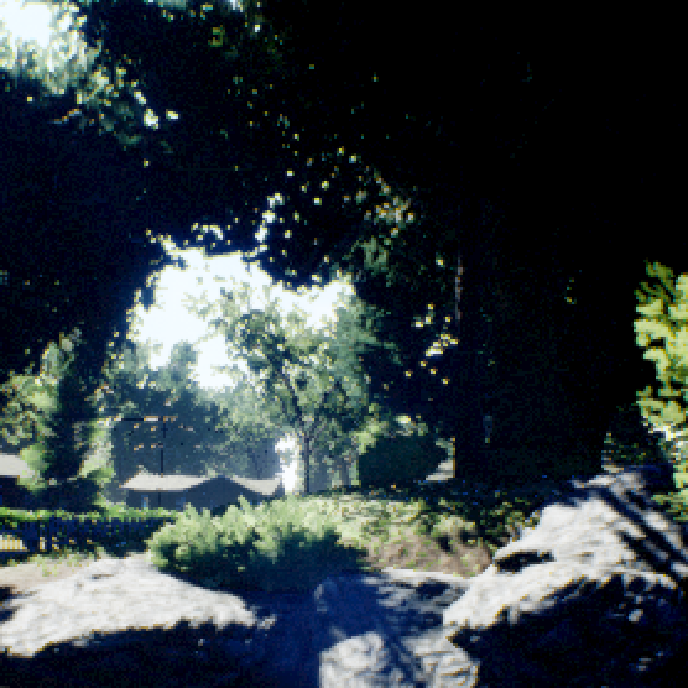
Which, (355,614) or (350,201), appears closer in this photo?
(355,614)

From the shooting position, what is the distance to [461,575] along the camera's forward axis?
1054 centimetres

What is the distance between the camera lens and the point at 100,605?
901 cm

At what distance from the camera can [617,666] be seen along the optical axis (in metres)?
7.85

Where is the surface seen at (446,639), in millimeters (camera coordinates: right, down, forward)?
(1155, 3390, 8816)

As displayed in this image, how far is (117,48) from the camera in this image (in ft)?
94.3

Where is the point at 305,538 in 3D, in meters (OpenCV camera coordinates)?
(-0.50, 2.47, 9.74)

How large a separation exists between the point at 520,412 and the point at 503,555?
51.3 feet

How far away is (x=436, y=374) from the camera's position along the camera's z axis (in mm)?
38985

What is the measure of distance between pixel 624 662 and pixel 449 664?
68.8 inches

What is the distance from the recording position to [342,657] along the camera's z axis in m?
8.46

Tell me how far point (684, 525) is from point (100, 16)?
86.2 ft

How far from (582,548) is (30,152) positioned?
3130 cm

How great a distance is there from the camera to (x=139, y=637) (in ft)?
27.0

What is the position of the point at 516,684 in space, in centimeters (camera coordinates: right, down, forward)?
(183, 366, 830)

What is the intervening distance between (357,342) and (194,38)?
19.8 metres

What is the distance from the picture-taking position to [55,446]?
68678 mm

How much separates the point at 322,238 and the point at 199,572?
1913 centimetres

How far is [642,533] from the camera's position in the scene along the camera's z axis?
9556mm
